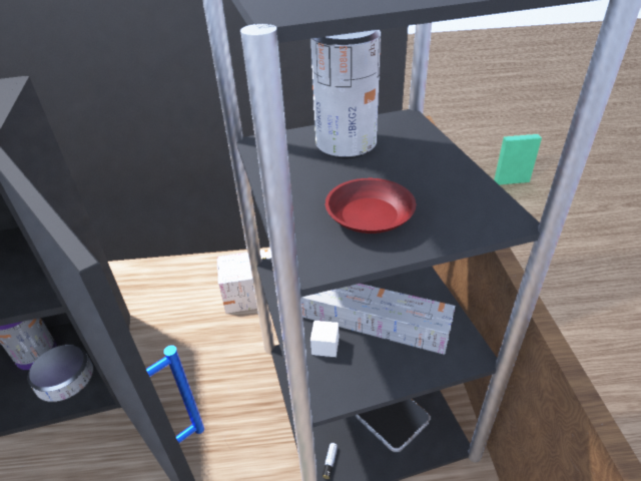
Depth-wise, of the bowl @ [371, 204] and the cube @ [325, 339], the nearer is the bowl.
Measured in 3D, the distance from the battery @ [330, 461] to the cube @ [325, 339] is 208 millimeters.
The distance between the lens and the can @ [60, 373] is 726 millimeters.
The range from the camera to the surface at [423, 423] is 674 millimeters.
